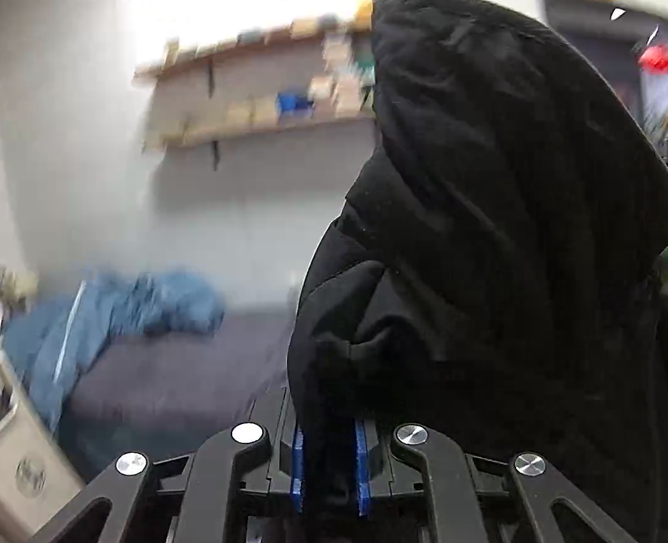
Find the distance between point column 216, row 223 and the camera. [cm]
170.7 cm.
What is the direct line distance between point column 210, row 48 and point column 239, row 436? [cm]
156.4 cm.
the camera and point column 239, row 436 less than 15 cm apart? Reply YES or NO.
YES.
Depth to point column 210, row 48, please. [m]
1.266 m.
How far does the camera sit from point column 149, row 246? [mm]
1814 mm.
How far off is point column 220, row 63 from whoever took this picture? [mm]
1440 mm.
